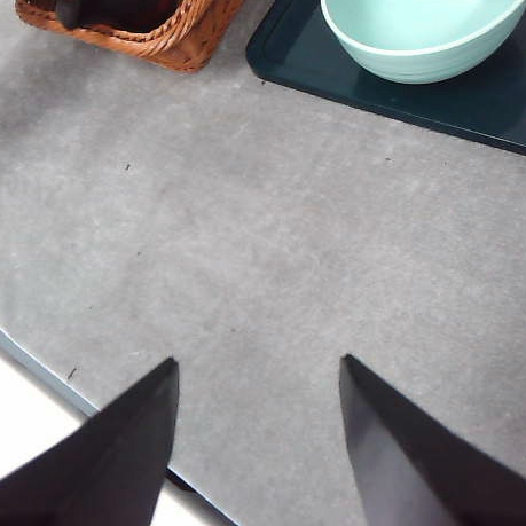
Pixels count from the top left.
Question: If you stood behind the camera looking the way it points, which hand would be on the side of the basket at column 182, row 44: left or right?
Answer: Left

Question: Seen through the front of a slide of this image, which side holds the teal bowl at column 409, row 28, right or left?
Answer: Right

Question: Is the horizontal gap from the teal bowl at column 409, row 28 to the left edge bigger than half the image width?
Answer: Yes

